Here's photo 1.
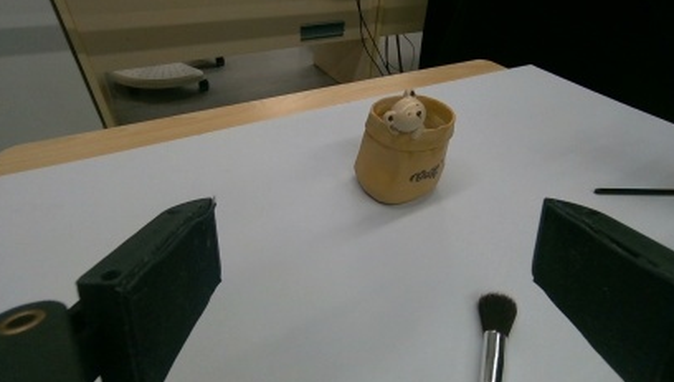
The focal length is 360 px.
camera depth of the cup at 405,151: 11.7 inches.
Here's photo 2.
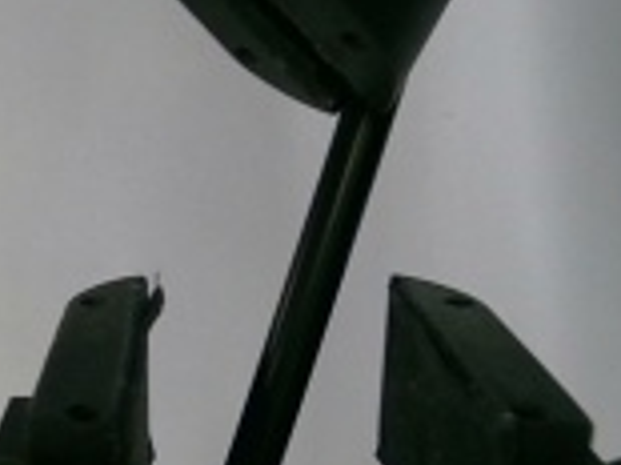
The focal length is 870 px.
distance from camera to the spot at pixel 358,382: 7.7 inches.
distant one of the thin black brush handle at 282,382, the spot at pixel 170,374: The spot at pixel 170,374.
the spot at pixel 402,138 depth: 7.7 inches.
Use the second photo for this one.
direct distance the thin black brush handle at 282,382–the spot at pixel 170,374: 5.4 inches.
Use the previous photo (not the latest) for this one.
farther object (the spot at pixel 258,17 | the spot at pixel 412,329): The spot at pixel 258,17.
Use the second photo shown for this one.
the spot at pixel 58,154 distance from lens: 10.1 inches.
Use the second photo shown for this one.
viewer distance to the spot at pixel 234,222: 8.6 inches.
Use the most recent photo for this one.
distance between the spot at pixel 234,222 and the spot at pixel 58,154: 2.8 inches.
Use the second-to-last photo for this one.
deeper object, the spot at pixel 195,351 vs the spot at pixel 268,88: The spot at pixel 268,88.
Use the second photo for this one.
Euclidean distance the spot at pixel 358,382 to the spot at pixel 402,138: 2.1 inches.
